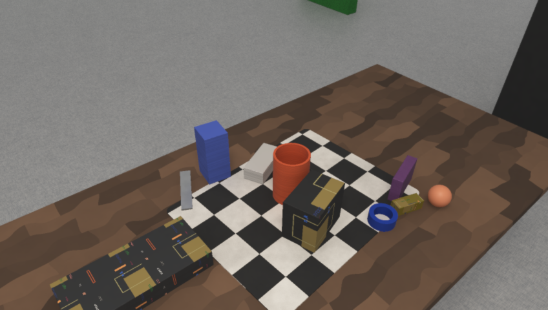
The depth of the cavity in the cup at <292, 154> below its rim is 0.09 metres.
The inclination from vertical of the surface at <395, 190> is 0 deg.
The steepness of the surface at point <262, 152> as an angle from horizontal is 0 deg.
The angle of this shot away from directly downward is 52 deg.
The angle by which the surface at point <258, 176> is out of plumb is 0 deg.
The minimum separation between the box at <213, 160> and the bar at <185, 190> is 0.02 metres.
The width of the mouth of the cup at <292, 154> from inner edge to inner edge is 0.06 metres.
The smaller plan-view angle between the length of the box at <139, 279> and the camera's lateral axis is 40 deg.
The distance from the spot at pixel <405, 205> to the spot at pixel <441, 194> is 0.07 metres.
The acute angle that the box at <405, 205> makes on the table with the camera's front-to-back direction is 67 deg.
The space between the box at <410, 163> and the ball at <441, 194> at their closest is 0.04 metres.
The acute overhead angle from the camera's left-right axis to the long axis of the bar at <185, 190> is 79 deg.
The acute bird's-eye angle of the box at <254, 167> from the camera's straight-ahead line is 24 deg.
